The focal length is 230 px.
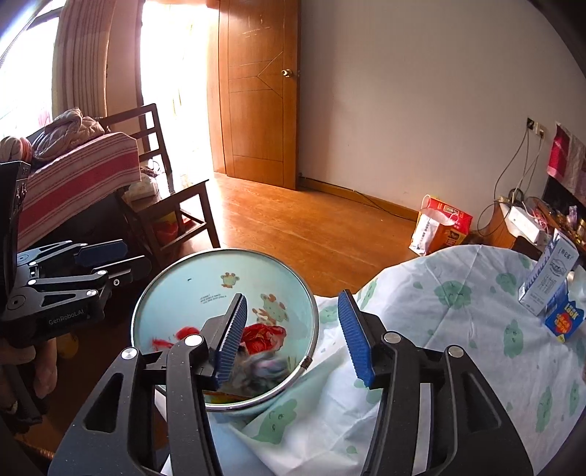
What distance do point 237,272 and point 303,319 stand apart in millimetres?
128

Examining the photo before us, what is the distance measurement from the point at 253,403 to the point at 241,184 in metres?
1.984

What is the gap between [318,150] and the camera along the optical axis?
169.2 cm

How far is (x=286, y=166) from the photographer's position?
1782 millimetres

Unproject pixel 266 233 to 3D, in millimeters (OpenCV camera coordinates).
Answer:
(-147, -42, 1401)

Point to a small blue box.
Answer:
(564, 319)

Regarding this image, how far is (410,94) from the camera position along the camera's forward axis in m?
1.097

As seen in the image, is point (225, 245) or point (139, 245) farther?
point (225, 245)

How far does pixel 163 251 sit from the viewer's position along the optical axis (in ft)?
2.966

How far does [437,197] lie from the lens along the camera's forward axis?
1.364 metres

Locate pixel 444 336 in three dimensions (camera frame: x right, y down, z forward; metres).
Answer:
(0.165, 0.103, 0.185)

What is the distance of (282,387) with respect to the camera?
167 mm

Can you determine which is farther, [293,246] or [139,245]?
[293,246]

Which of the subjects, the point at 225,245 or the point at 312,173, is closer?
the point at 225,245

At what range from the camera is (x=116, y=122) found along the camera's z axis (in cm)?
77.2

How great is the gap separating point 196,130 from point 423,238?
289.9cm

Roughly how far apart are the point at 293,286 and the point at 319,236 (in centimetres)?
110.5

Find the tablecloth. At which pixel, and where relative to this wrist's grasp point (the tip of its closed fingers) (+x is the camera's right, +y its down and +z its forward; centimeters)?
[476,323], offset (22.7, 6.6, 6.2)

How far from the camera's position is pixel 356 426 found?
124 mm
